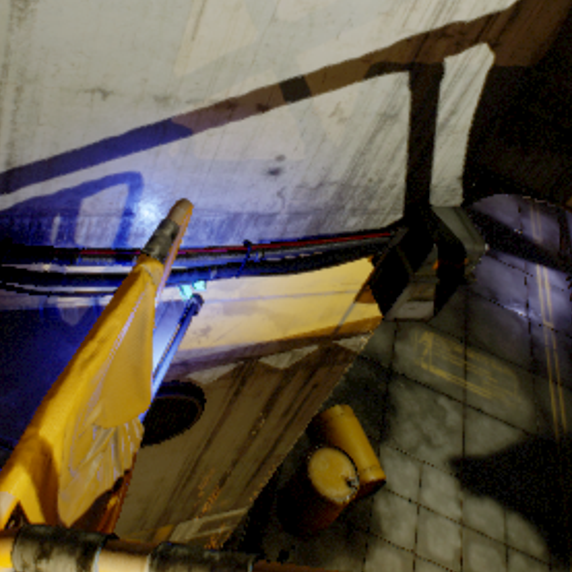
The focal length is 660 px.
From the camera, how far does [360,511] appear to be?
10886 mm

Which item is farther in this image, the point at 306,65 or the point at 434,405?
the point at 434,405

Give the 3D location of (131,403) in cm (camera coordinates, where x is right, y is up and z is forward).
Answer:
(-69, -49, 314)

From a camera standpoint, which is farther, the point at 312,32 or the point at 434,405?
the point at 434,405

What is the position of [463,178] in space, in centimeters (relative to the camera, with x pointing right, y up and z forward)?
(118, 74, 435)

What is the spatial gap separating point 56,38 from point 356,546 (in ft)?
30.8

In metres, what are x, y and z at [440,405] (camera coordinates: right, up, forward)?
(2.79, -2.00, 12.70)

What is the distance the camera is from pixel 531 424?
43.4 ft

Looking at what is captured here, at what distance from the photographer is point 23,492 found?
2.05 meters

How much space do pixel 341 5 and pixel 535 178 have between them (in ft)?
6.48

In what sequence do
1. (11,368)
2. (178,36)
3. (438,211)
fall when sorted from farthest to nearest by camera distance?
(438,211), (11,368), (178,36)

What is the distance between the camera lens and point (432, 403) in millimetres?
12661

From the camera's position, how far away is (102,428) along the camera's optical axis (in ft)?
10.8

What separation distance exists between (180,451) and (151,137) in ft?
12.2

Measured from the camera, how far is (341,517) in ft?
35.2

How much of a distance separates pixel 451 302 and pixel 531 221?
486 cm

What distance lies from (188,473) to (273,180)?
3.83m

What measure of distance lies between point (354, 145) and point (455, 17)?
0.91 m

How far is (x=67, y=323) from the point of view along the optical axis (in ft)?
12.9

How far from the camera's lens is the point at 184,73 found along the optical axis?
2919 mm

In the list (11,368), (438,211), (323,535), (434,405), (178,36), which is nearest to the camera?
(178,36)

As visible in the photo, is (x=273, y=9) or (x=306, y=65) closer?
(x=273, y=9)

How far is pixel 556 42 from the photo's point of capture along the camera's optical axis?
3.55 metres
